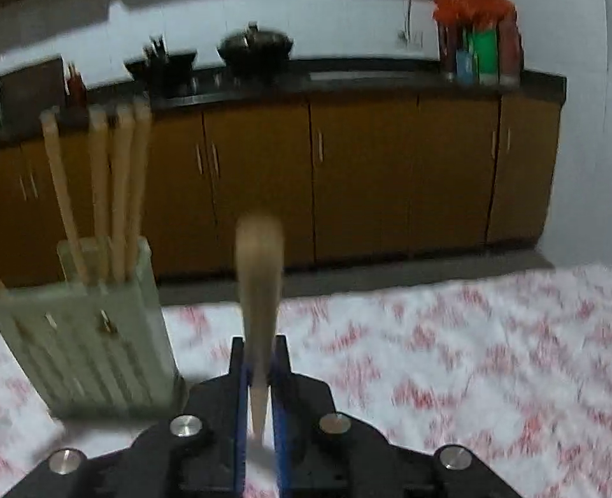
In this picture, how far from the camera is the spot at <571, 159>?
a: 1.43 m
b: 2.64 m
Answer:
a
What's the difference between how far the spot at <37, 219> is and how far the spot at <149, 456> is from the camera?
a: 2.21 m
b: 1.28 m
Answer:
b
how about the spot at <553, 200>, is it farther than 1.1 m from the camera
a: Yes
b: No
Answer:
a
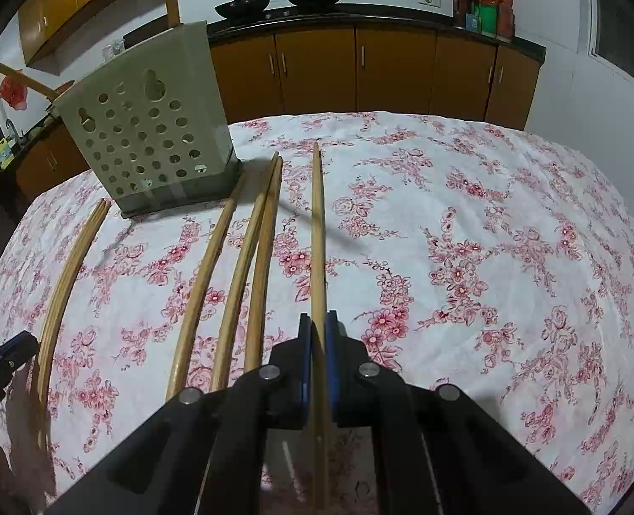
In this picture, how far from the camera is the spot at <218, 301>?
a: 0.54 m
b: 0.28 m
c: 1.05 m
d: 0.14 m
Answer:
d
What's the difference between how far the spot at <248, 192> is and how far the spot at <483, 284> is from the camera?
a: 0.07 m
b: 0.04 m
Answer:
a
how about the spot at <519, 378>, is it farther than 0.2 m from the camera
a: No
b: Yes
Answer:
a
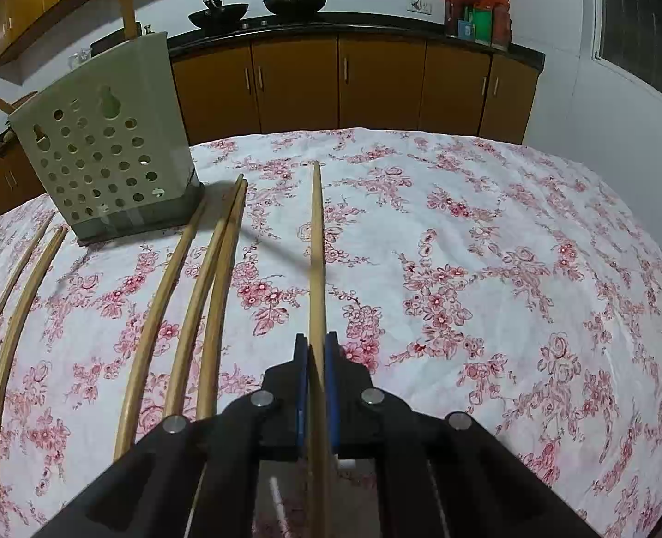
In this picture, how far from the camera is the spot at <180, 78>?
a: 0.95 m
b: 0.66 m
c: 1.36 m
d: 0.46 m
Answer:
a
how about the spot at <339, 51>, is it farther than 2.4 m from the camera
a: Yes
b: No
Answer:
b
